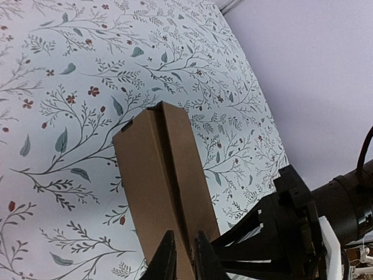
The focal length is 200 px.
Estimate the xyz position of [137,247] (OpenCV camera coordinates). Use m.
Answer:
(-0.060, 0.139, 0.219)

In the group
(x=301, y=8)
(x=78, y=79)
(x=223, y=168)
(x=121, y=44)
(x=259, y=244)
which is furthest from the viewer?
(x=301, y=8)

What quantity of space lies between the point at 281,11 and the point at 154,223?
76.4cm

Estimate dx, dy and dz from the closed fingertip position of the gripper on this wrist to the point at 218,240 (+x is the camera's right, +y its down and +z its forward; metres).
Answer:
(0.031, 0.043, 0.070)

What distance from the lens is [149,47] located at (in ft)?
1.146

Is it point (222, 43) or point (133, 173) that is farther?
point (222, 43)

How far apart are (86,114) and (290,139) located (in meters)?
0.639

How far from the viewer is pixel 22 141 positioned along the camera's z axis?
0.173 m

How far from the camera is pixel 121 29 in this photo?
31.8 cm

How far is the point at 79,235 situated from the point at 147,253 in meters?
0.085

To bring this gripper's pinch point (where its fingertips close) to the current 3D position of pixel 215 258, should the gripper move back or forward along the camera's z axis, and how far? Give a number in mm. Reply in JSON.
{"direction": "back", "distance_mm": 26}

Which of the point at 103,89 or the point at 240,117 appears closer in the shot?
the point at 103,89

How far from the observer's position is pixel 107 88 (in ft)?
0.876

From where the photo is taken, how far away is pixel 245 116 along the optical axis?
0.487m

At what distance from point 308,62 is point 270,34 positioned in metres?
0.180

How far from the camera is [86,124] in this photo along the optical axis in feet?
0.760

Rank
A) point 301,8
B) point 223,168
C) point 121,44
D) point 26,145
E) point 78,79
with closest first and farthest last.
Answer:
1. point 26,145
2. point 78,79
3. point 121,44
4. point 223,168
5. point 301,8

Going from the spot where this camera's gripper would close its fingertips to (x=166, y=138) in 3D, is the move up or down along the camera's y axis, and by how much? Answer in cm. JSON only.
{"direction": "up", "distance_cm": 5.1}

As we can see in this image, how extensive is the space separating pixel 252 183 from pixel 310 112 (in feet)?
1.183

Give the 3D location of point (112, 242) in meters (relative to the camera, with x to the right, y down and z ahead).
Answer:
(-0.086, 0.125, 0.203)

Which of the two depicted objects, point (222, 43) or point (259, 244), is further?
point (222, 43)

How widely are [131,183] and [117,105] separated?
4.49 inches

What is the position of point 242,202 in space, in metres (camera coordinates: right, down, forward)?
(0.117, 0.133, 0.375)

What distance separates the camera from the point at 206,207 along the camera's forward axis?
193mm

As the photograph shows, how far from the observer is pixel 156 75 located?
0.337 metres

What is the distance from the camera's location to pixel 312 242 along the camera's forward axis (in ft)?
0.326

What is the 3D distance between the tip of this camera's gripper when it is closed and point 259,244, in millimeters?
63
